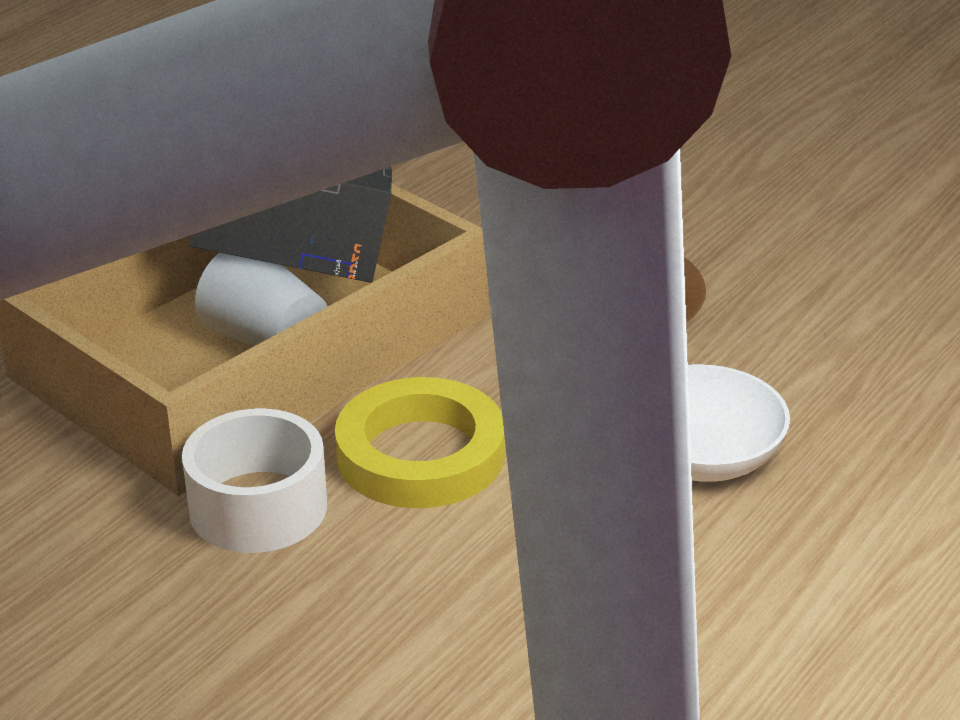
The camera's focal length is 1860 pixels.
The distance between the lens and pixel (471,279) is 4.6 ft.
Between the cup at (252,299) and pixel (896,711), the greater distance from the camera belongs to the cup at (252,299).
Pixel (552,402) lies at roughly 2.0 ft from the camera.
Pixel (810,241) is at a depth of 4.9 ft.
